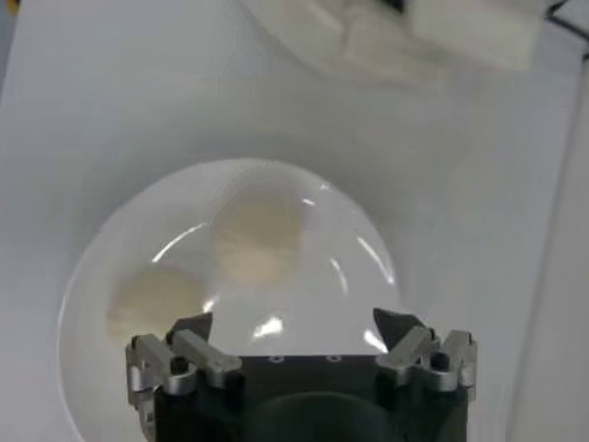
Question: Depth estimate for the point at (x=203, y=81), please.
[a] 101.4 in [b] 13.9 in [c] 26.9 in [d] 52.3 in
Answer: b

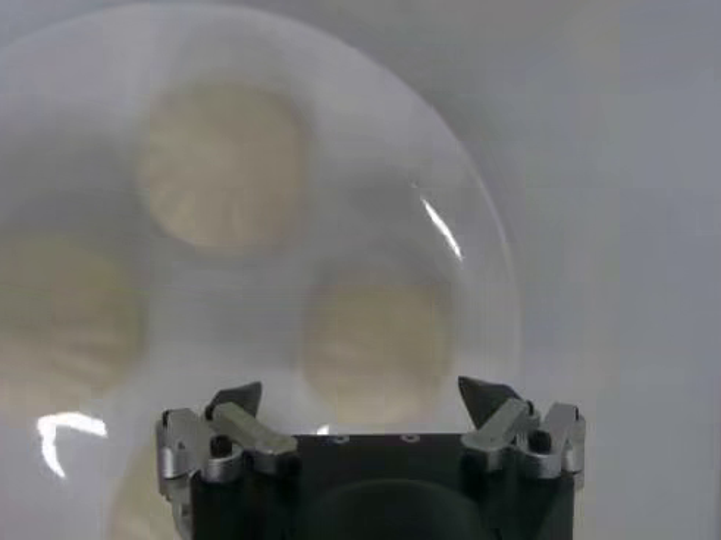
Question: Depth estimate for the point at (x=0, y=43), please.
[a] 8.5 in [b] 17.9 in
Answer: a

